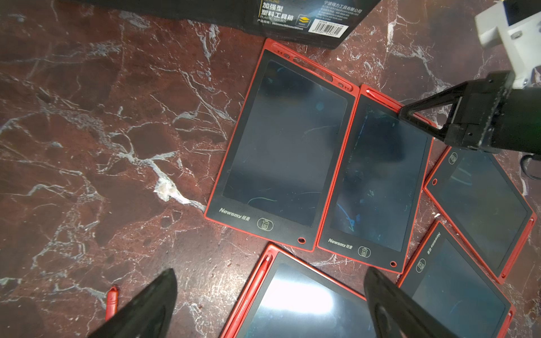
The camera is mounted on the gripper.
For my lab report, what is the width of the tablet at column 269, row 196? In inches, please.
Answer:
5.5 in.
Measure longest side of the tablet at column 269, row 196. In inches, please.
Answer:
8.9 in.
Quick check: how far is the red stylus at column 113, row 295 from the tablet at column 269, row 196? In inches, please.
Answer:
7.3 in.
